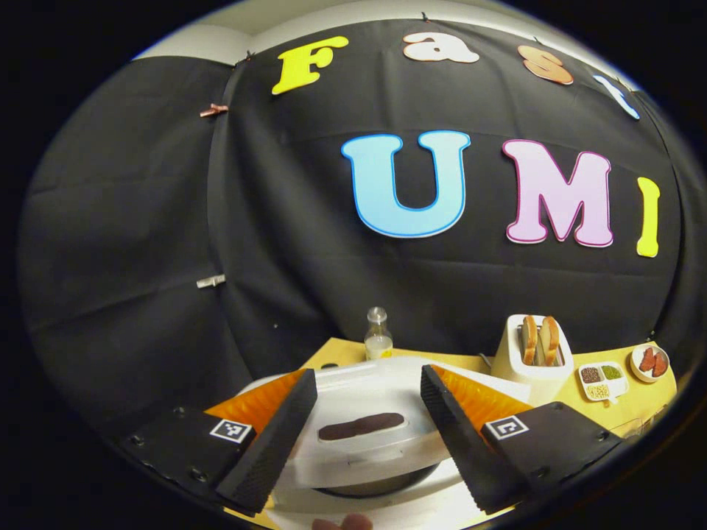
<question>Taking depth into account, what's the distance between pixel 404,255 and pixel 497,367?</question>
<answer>Around 38.0 centimeters.</answer>
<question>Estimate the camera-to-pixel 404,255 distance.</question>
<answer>Around 58.3 centimeters.</answer>
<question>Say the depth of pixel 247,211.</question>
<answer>Around 69.8 centimeters.</answer>
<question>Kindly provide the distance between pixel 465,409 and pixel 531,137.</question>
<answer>Around 66.3 centimeters.</answer>
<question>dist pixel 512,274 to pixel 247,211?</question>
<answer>Around 80.6 centimeters.</answer>
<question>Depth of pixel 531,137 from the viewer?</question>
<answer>Around 37.8 centimeters.</answer>
